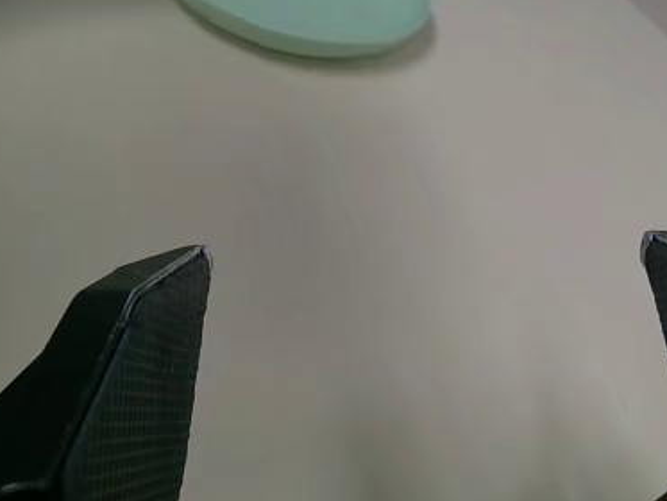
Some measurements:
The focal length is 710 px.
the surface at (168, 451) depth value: 82 millimeters.
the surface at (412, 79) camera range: 430 millimeters.
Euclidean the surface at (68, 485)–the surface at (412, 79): 397 millimeters.
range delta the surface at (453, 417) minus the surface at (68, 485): 206 millimeters.
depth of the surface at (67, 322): 73 millimeters.
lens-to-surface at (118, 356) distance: 69 millimeters.
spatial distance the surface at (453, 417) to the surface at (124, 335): 211 millimeters.
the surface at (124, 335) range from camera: 72 millimeters.
